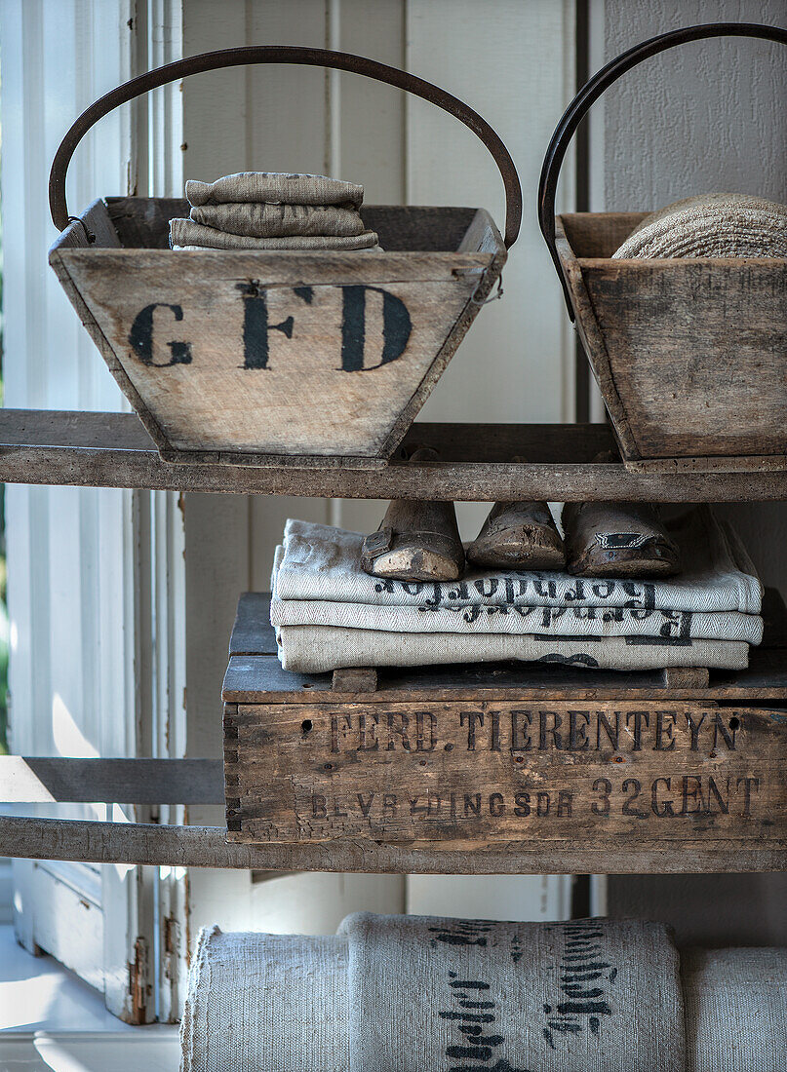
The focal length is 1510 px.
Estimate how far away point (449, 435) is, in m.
1.447
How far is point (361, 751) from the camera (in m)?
1.207
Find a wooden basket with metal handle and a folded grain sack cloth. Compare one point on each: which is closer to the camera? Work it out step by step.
Wooden basket with metal handle: at (278, 306), depth ≈ 111.0 cm
Folded grain sack cloth: at (515, 610), depth ≈ 122.4 cm
Depths: 111.0 < 122.4
Answer: wooden basket with metal handle
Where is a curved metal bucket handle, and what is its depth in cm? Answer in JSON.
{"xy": [284, 57], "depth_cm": 121.0}
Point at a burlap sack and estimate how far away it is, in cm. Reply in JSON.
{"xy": [515, 619], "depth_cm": 122.0}
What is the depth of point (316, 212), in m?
1.184
